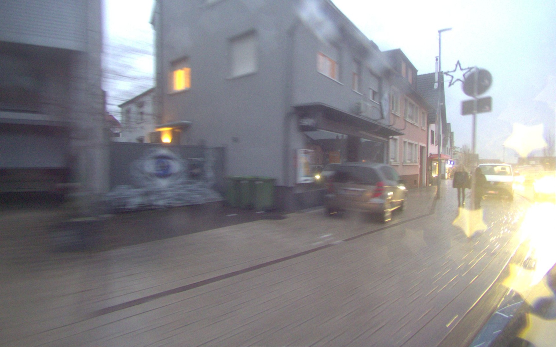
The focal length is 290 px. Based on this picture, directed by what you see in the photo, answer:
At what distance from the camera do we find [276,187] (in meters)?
9.41

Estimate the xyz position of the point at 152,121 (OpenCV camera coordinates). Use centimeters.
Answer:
(-247, -96, 581)

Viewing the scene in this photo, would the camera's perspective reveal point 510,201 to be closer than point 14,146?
No

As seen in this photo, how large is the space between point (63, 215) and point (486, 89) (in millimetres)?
8801

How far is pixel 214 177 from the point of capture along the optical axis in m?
10.6

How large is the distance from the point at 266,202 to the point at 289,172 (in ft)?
3.81

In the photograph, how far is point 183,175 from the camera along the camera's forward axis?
9702 millimetres

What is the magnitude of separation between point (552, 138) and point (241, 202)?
50939 millimetres

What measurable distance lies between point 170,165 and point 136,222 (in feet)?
8.18

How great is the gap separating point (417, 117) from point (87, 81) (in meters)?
23.6

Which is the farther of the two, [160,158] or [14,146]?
[160,158]

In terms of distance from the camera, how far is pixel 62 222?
442cm

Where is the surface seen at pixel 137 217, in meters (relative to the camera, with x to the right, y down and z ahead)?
(-3.86, 1.28, 8.08)

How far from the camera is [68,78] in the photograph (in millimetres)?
4367

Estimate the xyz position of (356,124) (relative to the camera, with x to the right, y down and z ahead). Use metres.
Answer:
(3.53, -1.91, 12.38)

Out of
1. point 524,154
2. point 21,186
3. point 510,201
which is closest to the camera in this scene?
point 21,186

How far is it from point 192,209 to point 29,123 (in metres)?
4.71

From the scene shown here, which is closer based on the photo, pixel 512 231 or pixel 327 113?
pixel 512 231

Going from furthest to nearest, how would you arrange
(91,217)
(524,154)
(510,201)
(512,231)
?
(524,154)
(510,201)
(512,231)
(91,217)

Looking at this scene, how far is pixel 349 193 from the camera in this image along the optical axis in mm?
7803

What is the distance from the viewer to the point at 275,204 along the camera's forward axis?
924 centimetres

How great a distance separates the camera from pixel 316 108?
8935 millimetres

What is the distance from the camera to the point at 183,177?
971cm
